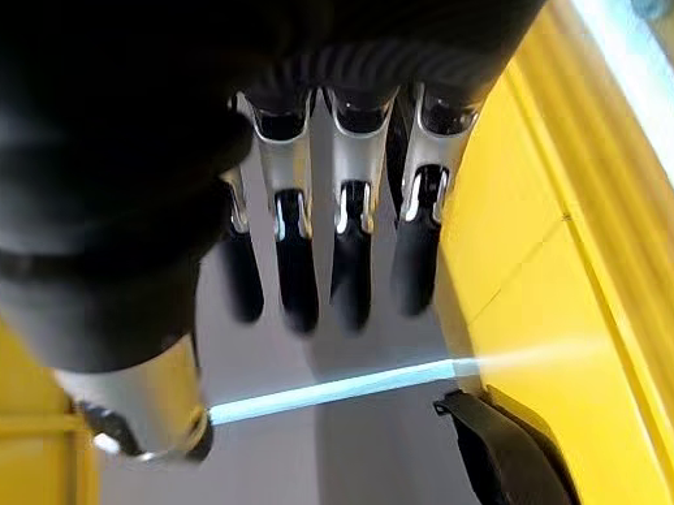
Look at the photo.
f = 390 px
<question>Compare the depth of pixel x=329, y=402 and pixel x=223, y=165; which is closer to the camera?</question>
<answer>pixel x=223, y=165</answer>
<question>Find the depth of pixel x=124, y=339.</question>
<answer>6.6 cm</answer>
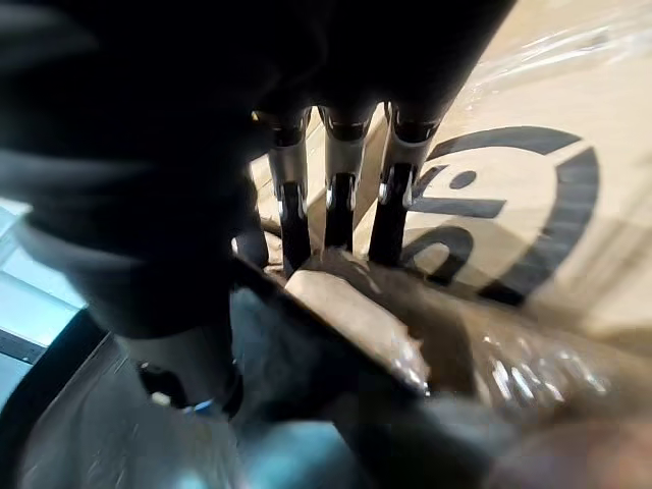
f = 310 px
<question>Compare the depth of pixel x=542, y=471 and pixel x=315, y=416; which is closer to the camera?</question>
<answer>pixel x=542, y=471</answer>
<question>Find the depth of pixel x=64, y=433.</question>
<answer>17.3 cm</answer>
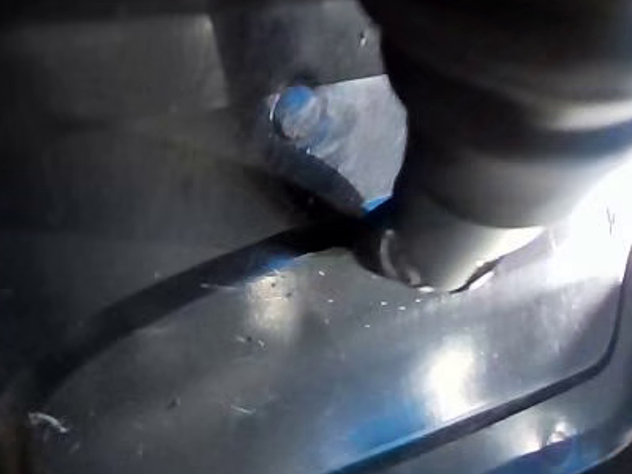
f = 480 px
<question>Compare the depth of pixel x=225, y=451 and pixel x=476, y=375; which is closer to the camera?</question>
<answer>pixel x=225, y=451</answer>
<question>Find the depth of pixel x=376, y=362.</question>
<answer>11.4 cm</answer>
